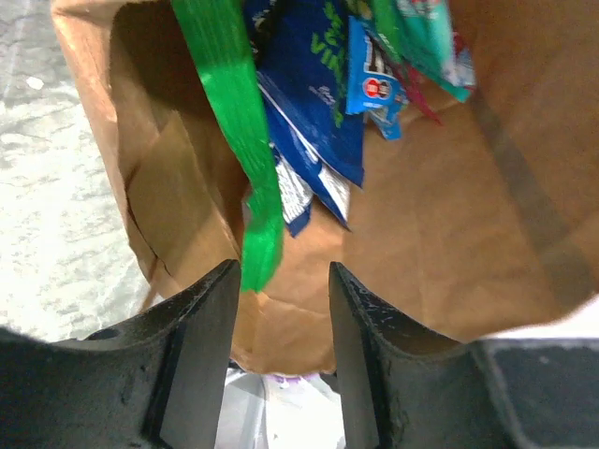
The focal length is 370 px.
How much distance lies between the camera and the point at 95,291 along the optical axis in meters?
0.297

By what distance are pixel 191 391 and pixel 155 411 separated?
21 mm

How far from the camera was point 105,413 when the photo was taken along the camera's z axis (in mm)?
50

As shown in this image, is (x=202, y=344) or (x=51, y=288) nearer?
(x=202, y=344)

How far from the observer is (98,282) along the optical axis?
0.297 metres

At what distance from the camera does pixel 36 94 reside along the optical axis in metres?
0.231

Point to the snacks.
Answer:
(309, 104)

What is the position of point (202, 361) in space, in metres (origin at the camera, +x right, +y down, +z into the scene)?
(-0.026, 0.036, 0.098)

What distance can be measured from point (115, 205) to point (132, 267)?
5.7 centimetres

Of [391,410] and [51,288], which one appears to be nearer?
[391,410]

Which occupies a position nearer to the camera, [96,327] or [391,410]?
[391,410]

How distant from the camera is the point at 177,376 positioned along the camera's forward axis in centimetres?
7.8

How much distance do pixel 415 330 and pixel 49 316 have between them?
0.297m

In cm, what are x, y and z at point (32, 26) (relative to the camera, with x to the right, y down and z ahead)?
(-16.1, -12.1, 22.0)

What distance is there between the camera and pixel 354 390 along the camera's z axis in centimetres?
9.8

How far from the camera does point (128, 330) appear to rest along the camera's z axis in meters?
0.080

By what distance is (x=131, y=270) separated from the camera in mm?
312
